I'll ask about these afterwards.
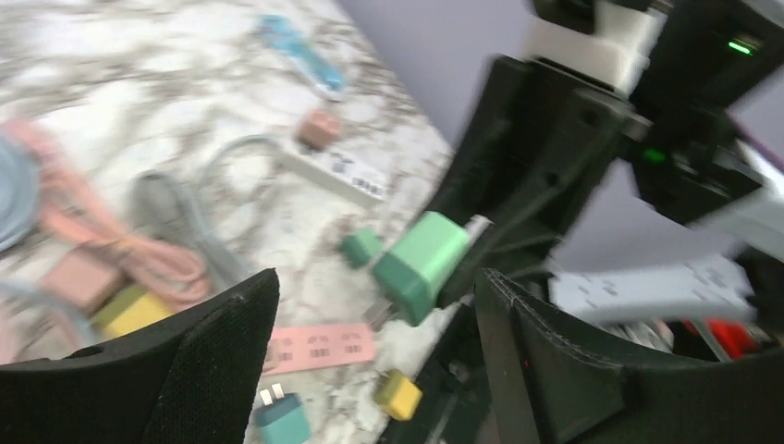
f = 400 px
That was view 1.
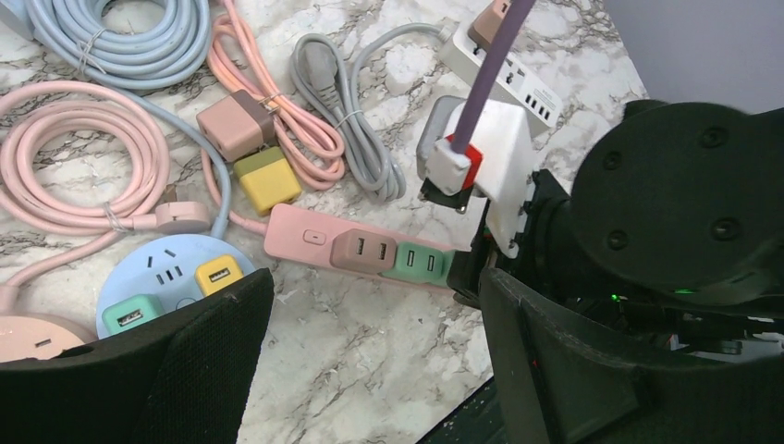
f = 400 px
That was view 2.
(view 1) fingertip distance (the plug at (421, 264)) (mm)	45
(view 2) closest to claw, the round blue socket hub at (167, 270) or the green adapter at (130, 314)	green adapter
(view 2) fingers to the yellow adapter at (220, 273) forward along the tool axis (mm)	60
